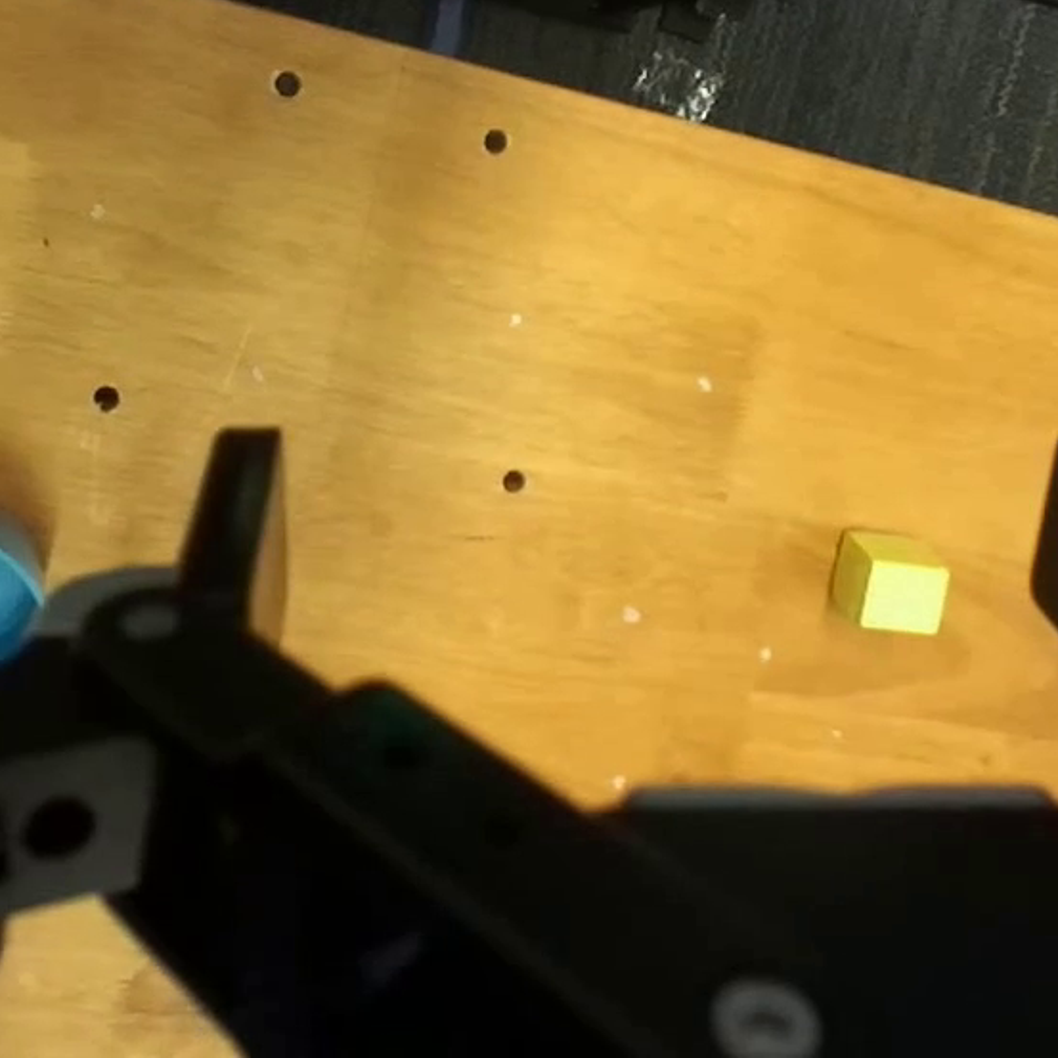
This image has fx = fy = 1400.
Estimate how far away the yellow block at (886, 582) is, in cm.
55.5
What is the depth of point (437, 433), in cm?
54.7
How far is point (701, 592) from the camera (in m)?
0.575
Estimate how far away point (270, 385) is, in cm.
53.6
